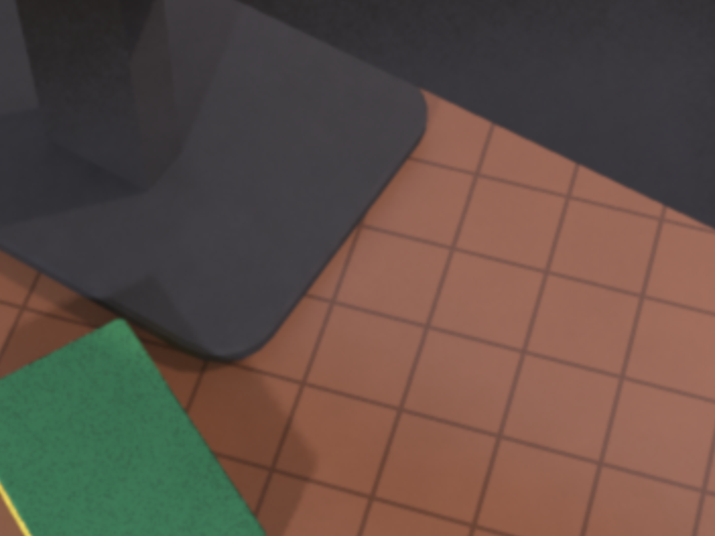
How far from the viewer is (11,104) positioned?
752 millimetres

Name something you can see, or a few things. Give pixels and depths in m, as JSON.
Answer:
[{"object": "sponge", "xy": [114, 488], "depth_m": 0.631}]

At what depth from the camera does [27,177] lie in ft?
2.395

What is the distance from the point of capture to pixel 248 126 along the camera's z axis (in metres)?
0.747

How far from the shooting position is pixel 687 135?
552 millimetres
